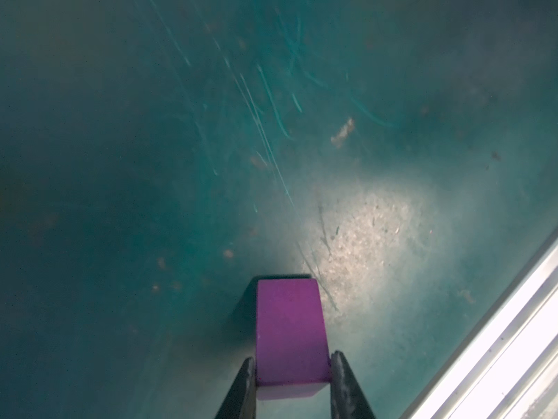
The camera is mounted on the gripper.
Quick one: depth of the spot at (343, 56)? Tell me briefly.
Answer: The spot at (343, 56) lies at roughly 0.113 m from the camera.
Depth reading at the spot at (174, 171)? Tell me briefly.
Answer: The z-distance from the camera to the spot at (174, 171) is 0.109 m.
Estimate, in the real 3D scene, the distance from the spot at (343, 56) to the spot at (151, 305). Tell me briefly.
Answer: The spot at (151, 305) lies at a distance from the spot at (343, 56) of about 0.140 m.
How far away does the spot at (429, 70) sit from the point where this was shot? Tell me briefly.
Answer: The camera sees the spot at (429, 70) at a depth of 0.116 m.
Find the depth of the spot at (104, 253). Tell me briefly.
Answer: The distance from the camera to the spot at (104, 253) is 0.108 m.
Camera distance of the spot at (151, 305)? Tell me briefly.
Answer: Looking through the camera, the spot at (151, 305) is about 0.110 m away.
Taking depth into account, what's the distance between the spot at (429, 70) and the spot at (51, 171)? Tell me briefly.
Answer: The distance of the spot at (429, 70) from the spot at (51, 171) is about 0.177 m.
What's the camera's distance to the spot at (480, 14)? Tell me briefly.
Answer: From where the picture was taken, the spot at (480, 14) is about 0.117 m away.
